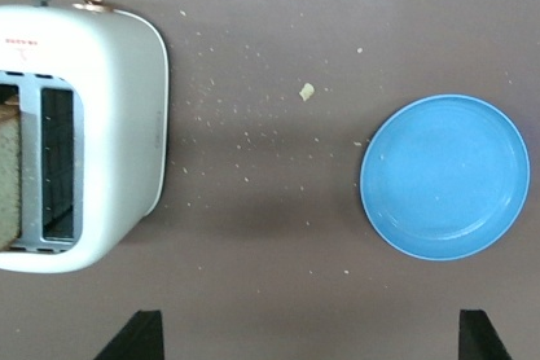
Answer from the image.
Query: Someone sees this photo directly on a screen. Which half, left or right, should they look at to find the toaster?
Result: left
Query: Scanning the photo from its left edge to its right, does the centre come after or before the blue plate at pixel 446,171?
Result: before
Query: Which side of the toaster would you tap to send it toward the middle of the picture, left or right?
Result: left
